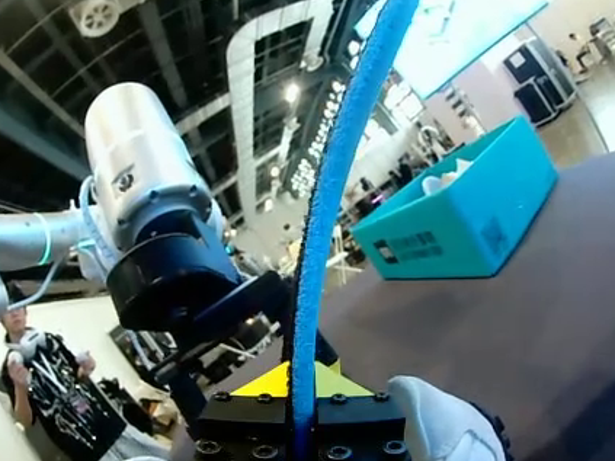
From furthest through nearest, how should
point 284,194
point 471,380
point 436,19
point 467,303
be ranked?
point 284,194, point 436,19, point 467,303, point 471,380

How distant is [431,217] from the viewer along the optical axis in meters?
0.416

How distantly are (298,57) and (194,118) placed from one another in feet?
8.763

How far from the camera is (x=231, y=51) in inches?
196.63

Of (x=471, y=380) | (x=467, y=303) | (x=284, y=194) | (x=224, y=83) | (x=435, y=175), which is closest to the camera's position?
(x=471, y=380)

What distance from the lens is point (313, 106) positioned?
279.54 inches

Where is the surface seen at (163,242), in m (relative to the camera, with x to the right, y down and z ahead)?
(-0.089, 0.006, 0.175)

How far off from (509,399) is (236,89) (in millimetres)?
6689

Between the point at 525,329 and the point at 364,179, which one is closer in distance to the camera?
the point at 525,329

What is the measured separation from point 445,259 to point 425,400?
1.207 feet

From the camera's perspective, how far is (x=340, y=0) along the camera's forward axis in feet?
16.836

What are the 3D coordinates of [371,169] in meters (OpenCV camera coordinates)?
(1.476, -1.423, 6.899)

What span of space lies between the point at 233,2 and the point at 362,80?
6.085 meters

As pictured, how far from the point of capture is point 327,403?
78 mm

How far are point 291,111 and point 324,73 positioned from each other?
1.252 m

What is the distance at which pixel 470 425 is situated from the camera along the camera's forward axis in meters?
0.106

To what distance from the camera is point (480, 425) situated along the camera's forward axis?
0.108m

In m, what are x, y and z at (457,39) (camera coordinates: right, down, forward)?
(0.820, -1.065, 1.303)

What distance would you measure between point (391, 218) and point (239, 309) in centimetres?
37.7

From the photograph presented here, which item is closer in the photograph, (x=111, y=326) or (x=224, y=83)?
(x=111, y=326)

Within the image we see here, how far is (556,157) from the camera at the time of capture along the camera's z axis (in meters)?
2.603

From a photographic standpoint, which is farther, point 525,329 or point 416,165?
point 416,165

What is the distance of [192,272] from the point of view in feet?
0.559
